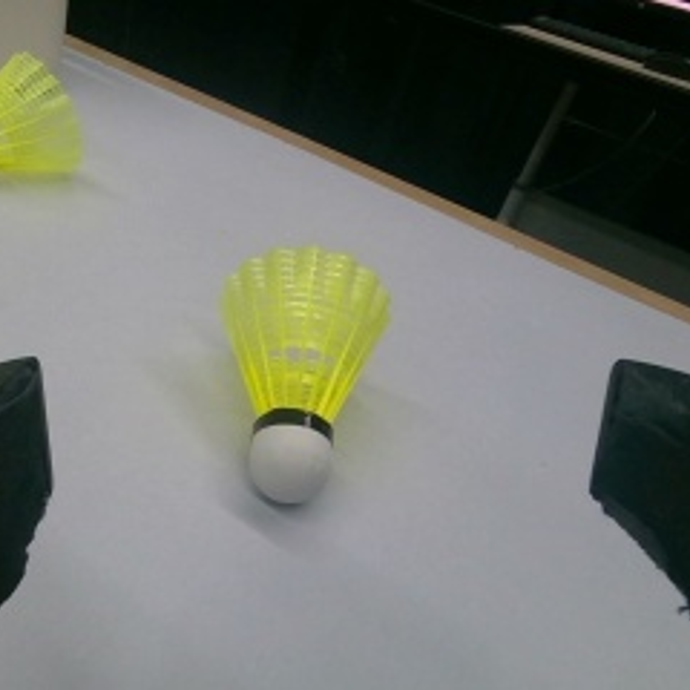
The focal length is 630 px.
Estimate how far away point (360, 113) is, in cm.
165.2
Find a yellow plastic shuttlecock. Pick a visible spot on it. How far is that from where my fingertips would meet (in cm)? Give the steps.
Where the fingertips would meet: pixel (315, 381), depth ≈ 11.2 cm
Yellow plastic shuttlecock: pixel (303, 297), depth ≈ 21.1 cm
Ahead = object depth − fingertip depth = 21.1 − 11.2 = 9.9 cm
Right of the fingertips ≈ 0.4 cm
Down from the fingertips ≈ -2.2 cm
Straight-line distance = √(ahead² + right² + down²) = √(9.9² + 0.4² + (-2.2)²) = 10.1 cm
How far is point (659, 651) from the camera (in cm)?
18.9
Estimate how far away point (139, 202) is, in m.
0.35
